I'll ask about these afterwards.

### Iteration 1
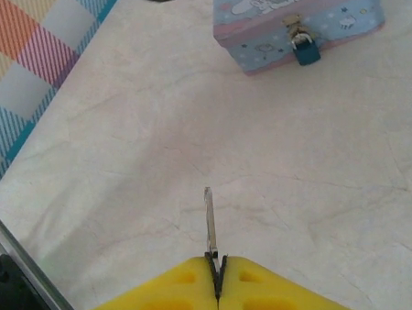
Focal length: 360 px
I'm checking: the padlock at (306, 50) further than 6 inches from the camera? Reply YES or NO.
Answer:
YES
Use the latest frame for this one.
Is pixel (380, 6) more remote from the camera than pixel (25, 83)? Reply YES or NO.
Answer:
NO
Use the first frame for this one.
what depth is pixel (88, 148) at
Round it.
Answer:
I'd say 22 inches.

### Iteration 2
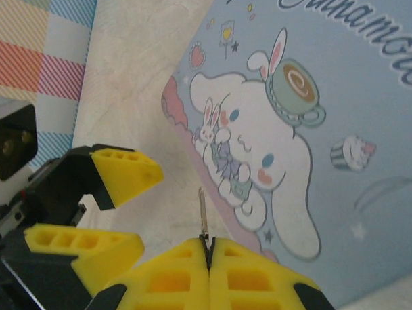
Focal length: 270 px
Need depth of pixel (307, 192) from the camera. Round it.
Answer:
It's about 5 inches away.

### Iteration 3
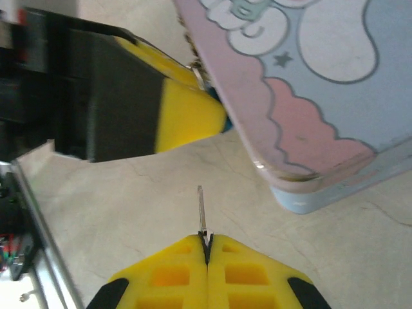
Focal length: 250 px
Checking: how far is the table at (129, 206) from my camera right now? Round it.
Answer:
It's roughly 10 inches from the lens.

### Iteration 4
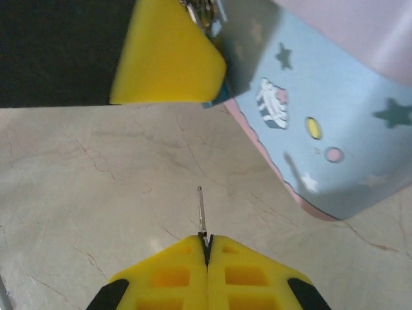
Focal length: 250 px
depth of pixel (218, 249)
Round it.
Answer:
It's roughly 3 inches from the lens.

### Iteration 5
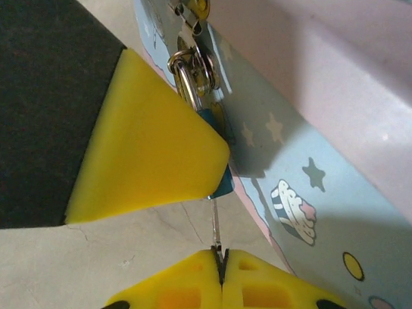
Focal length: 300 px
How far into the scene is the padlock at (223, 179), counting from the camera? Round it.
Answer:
Estimated at 3 inches.

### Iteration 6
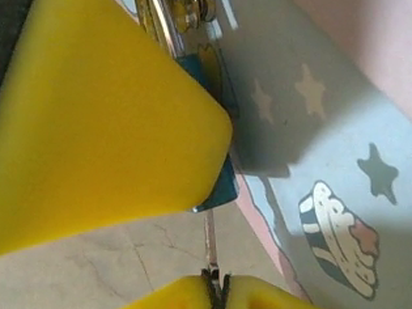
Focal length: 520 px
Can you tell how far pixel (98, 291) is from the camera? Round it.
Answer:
Roughly 7 inches.
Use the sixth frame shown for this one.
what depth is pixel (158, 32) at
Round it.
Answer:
About 4 inches from the camera.
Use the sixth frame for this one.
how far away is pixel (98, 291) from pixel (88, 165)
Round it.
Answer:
Just about 5 inches.
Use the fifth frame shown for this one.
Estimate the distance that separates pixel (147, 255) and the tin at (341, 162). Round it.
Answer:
About 6 inches.
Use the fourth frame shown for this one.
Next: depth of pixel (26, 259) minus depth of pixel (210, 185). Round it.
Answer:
2 inches more distance.
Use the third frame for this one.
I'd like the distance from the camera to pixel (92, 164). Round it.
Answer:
Its depth is about 12 inches.
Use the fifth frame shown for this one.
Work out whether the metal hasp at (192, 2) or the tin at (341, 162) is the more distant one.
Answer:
I think the metal hasp.
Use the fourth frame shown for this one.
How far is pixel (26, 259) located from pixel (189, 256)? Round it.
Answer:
About 10 inches apart.
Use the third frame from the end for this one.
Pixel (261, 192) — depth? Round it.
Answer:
It's about 7 inches away.
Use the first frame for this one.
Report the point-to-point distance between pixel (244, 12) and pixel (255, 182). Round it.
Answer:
Looks like 7 inches.
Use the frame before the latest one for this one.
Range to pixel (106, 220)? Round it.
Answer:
It's 8 inches away.
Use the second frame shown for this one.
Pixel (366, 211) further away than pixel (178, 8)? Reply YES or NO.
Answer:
NO
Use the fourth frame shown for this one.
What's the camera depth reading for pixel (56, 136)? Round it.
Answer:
11 inches from the camera.
